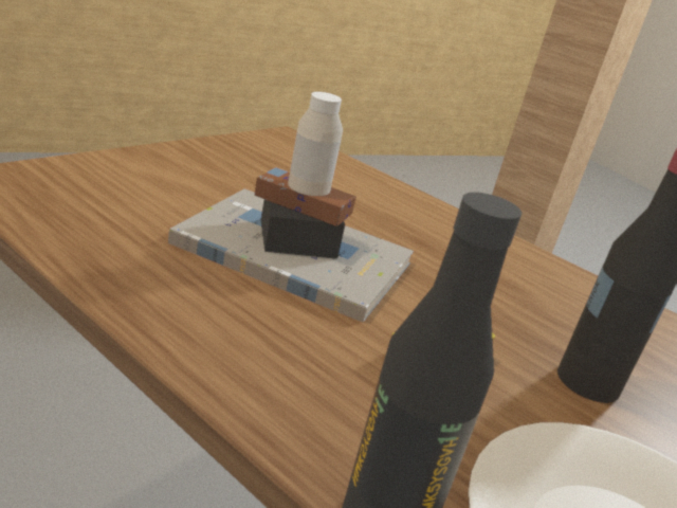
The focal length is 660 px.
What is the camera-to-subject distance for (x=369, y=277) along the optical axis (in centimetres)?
68.4

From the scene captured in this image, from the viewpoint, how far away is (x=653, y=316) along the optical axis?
559mm

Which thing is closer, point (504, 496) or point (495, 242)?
point (495, 242)

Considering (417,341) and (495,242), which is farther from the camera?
(417,341)

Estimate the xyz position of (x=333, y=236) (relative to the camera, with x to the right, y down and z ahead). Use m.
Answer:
(-0.005, -0.018, 0.692)

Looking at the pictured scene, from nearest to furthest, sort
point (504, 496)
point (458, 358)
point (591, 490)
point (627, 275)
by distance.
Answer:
point (458, 358) → point (504, 496) → point (591, 490) → point (627, 275)

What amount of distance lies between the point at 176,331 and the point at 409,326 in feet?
0.916

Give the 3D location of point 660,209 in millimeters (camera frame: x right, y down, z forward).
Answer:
(261, -36, 533)

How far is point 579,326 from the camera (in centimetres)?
60.0

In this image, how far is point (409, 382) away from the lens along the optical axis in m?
0.346

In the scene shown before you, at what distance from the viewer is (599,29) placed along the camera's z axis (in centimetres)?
168.9

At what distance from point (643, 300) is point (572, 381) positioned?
0.104 meters

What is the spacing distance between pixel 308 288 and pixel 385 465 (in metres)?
0.294

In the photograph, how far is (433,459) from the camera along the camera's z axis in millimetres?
362

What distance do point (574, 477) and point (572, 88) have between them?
148.3 centimetres

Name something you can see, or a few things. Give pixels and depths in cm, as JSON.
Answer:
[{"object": "box", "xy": [304, 203], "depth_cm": 68.3}, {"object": "book", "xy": [294, 274], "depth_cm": 65.9}, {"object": "bottle", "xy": [436, 369], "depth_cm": 33.9}]

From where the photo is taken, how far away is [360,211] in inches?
34.57

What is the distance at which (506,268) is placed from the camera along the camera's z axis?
812mm
